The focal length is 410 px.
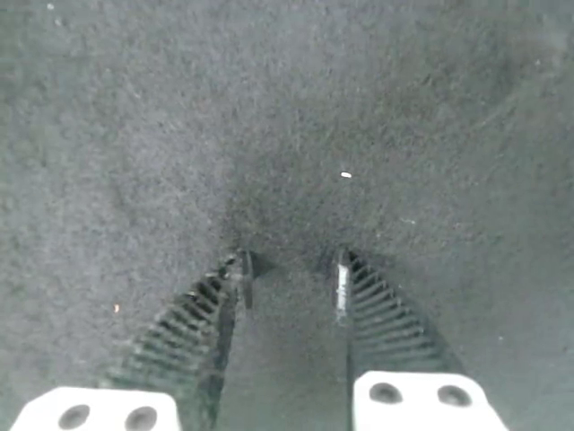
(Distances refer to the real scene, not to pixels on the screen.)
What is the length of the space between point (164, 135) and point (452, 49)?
0.076m

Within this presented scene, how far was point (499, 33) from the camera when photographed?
0.102m

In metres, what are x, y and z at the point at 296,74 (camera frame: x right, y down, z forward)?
(0.003, -0.034, 0.102)

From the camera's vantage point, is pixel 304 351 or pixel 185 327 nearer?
pixel 185 327

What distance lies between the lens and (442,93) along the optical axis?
0.106 meters

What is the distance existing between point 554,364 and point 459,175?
84 millimetres

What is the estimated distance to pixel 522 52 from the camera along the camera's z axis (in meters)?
0.104

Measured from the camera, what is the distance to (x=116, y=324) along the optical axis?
12.3cm

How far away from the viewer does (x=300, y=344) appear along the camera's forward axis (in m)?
0.131

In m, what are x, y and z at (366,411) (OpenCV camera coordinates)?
(0.015, 0.036, 0.072)

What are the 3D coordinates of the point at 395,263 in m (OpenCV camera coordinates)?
(0.034, 0.016, 0.123)

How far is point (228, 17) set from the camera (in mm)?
96

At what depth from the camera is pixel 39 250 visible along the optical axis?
0.113 meters

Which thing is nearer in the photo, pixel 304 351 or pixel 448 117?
pixel 448 117

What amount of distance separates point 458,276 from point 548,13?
0.245ft

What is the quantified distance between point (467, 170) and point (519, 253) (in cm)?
3.4

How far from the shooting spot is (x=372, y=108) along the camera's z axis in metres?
0.106

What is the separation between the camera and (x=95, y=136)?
104 mm

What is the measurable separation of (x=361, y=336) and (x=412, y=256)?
0.132 feet

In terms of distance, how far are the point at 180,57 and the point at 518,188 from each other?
9.9cm

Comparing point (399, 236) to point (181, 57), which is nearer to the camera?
point (181, 57)
